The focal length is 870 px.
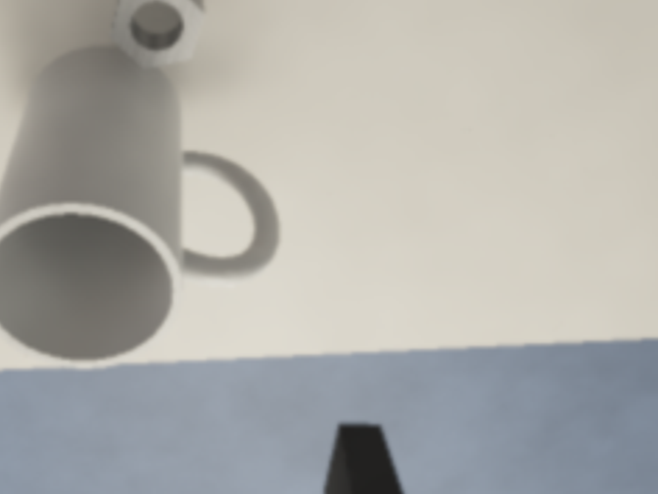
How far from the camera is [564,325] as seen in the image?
0.458 m

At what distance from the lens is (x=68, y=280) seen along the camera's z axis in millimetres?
310

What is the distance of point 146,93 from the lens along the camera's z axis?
1.037 feet

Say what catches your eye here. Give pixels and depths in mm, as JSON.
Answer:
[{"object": "nut", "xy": [149, 43], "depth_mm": 324}, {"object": "mug", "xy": [96, 263], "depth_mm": 321}]

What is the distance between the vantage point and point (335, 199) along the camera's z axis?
39.4cm

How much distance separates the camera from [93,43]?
13.04 inches
